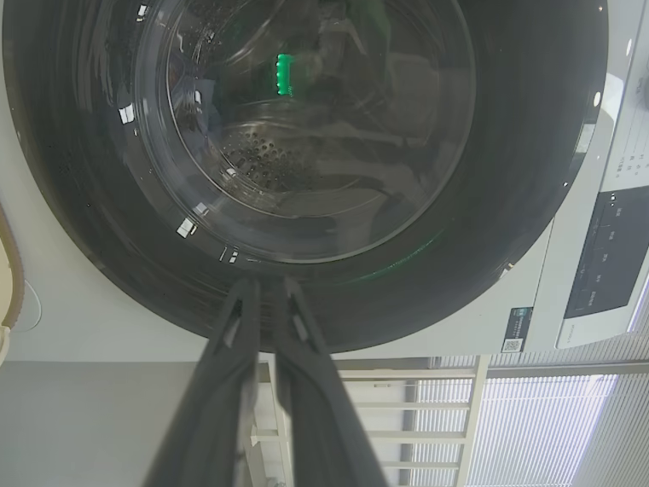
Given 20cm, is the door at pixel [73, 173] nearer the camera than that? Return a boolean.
false
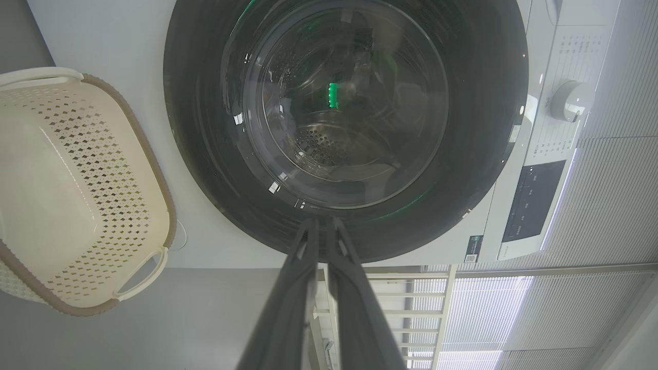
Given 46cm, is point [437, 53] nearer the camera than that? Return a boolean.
true
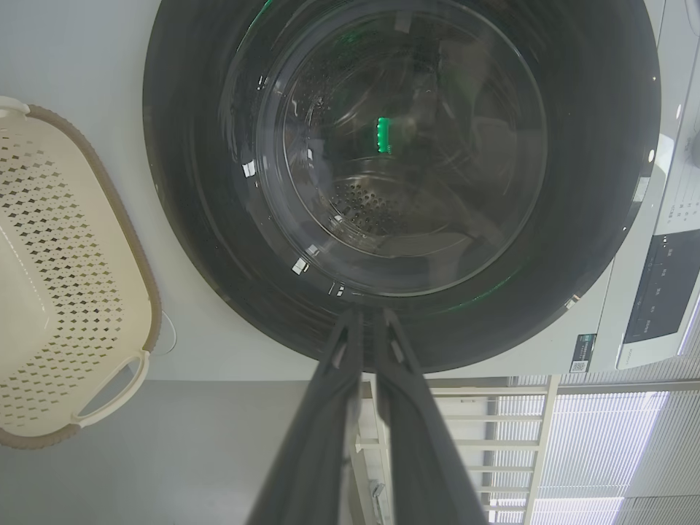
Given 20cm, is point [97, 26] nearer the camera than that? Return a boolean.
false
